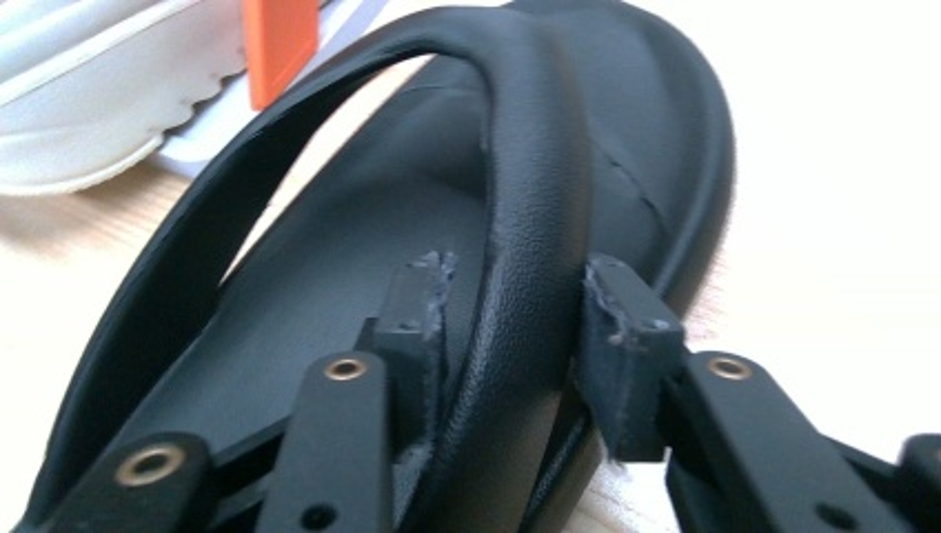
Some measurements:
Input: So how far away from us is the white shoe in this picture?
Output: Approx. 15.3 cm
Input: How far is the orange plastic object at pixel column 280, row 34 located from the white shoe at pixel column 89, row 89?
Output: Approx. 6.4 cm
